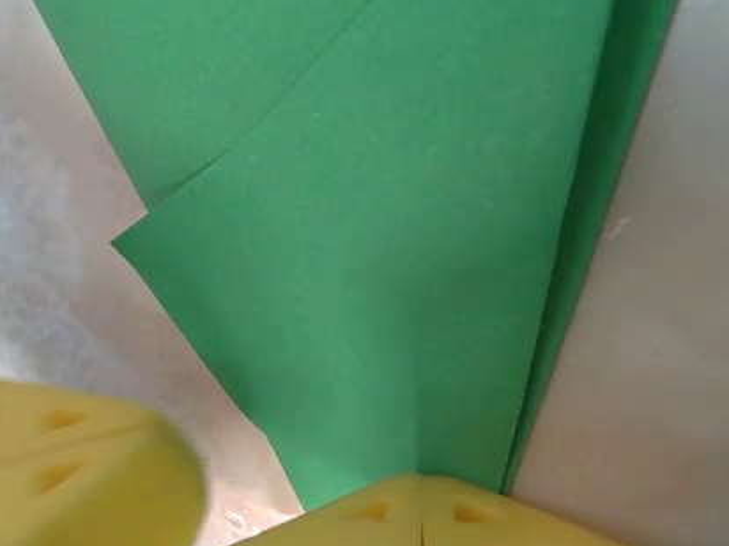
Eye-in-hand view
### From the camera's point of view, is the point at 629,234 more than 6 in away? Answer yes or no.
no

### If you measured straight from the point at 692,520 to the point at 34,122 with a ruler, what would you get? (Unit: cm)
12

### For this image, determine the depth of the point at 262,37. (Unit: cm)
8

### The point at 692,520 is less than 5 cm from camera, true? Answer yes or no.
no

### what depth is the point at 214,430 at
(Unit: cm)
13

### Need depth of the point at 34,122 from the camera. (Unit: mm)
129

